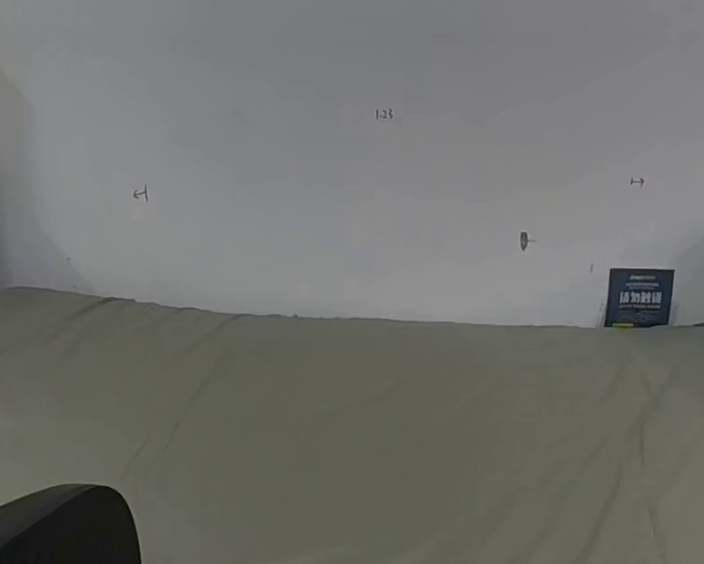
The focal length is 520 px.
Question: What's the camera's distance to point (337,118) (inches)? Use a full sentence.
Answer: The estimated depth of point (337,118) from the camera is 46.1 inches.

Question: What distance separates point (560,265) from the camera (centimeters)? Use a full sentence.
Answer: Point (560,265) appears at a camera distance of 116.8 centimeters.

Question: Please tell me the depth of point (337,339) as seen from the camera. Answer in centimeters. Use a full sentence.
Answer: From the viewpoint of this photo, point (337,339) is 106.2 centimeters away.

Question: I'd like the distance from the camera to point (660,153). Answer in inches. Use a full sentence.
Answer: The distance between the lens and point (660,153) is 41.4 inches.

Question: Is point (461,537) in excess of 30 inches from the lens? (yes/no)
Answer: No

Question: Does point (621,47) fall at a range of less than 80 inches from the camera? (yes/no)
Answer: Yes

